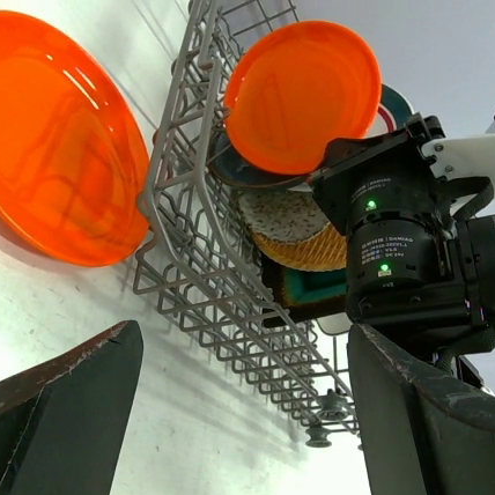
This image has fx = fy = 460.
Input: Tell me the sideways distance I'd have to cover to line up with the dish rack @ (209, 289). Measure in inches. Count right as positive.
Output: -1.1
Input: Check whether the orange plate @ (304, 87) sits less than 6 in away from the jaw tips. Answer yes or no.
Output: No.
Input: What is the forward (approach-axis) distance from the jaw tips to the dish rack? Measure in inches.
Output: 4.0
